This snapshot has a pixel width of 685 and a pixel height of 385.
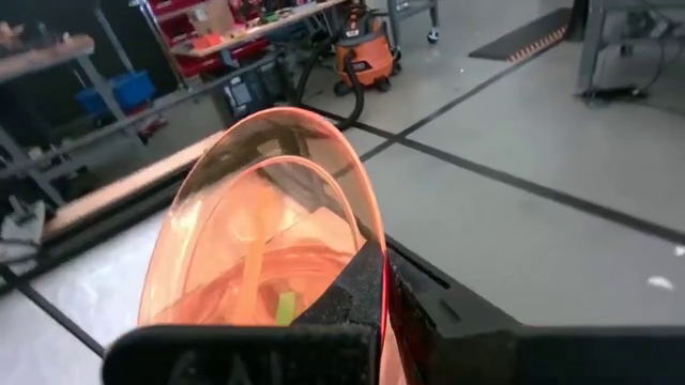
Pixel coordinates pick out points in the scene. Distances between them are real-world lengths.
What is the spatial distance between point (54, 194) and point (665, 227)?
9.883 ft

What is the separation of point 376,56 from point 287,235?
270.0 cm

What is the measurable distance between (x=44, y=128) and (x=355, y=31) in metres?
2.261

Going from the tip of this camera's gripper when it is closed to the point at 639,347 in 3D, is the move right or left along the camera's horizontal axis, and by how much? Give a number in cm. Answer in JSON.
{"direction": "right", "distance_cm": 2.0}

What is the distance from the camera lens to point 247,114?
250.7cm

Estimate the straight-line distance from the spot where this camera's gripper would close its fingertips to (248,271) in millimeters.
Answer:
75

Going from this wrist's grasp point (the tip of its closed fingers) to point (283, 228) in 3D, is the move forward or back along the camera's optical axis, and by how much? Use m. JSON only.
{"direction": "forward", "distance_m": 0.050}

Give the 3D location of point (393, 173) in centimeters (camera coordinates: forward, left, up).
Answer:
(182.2, -25.8, 10.7)

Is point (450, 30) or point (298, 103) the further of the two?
point (450, 30)

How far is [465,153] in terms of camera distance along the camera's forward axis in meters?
1.803

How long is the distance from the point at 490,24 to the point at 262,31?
7.477 feet

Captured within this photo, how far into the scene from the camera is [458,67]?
8.900ft

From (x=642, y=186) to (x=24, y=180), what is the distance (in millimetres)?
3136

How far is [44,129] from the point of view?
2.296m

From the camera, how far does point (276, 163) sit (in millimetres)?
164

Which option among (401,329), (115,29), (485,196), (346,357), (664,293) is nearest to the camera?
(346,357)

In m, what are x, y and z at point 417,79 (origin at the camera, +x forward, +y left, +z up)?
(2.705, -0.576, 0.893)

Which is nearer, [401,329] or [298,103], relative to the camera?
[401,329]

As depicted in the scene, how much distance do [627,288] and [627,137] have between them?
0.899 meters

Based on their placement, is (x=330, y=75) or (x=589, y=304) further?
(x=330, y=75)

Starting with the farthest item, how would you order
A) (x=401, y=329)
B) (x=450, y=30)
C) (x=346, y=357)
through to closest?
(x=450, y=30)
(x=401, y=329)
(x=346, y=357)

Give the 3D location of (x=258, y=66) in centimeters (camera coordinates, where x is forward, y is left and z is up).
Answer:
(248.7, 61.3, 91.4)

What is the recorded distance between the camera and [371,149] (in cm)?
204.5

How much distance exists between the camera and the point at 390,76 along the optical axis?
9.488ft

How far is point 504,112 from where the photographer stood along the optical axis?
2029 mm

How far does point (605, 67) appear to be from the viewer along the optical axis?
205.1 cm

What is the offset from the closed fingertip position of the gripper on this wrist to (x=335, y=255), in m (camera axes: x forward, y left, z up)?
(0.033, 0.014, -0.006)
